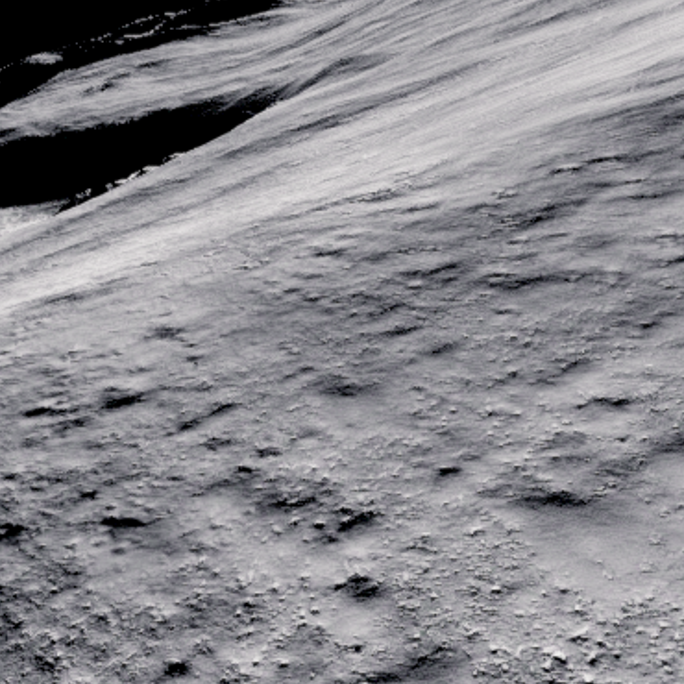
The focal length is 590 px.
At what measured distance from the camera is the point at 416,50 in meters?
77.7

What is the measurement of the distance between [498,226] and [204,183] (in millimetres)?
37145

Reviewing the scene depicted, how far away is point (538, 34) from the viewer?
58580 mm

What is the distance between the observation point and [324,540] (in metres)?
7.25

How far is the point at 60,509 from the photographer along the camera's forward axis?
29.8ft

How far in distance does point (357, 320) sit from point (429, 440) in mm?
4314

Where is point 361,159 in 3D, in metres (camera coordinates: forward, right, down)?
(30.09, 0.75, -8.68)

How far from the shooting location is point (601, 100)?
21719 mm

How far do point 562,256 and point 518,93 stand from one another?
21.5 metres

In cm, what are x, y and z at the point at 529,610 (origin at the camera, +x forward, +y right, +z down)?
(576, 181, 264)

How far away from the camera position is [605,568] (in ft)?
19.7

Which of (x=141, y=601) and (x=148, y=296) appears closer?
(x=141, y=601)

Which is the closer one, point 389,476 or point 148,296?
point 389,476

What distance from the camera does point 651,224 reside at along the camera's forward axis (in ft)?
40.8

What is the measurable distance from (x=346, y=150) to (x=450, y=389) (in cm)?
3026

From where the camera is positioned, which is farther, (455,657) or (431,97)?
(431,97)

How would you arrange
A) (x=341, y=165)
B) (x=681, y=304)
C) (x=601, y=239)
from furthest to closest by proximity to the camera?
(x=341, y=165) > (x=601, y=239) > (x=681, y=304)

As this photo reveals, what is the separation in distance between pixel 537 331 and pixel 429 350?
1.73m

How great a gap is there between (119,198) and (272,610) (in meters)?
54.8

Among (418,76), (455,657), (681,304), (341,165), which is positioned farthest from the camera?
(418,76)

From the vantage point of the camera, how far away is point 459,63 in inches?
2291

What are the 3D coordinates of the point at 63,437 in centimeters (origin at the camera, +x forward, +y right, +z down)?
(1112, -557, 189)

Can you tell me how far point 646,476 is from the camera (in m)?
6.94
